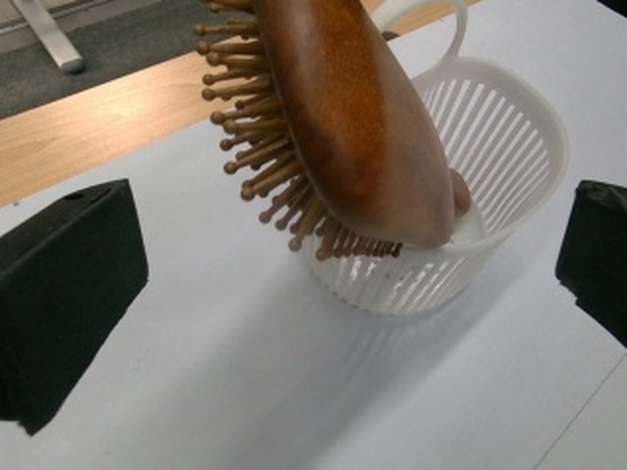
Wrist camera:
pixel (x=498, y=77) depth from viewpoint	9.2 in.
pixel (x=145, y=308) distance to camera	9.4 in.
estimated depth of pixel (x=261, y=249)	10.5 in.
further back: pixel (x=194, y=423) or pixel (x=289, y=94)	Pixel (x=194, y=423).
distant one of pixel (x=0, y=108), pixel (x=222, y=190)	Pixel (x=0, y=108).
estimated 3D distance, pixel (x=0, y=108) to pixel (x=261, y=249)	49.6 in.
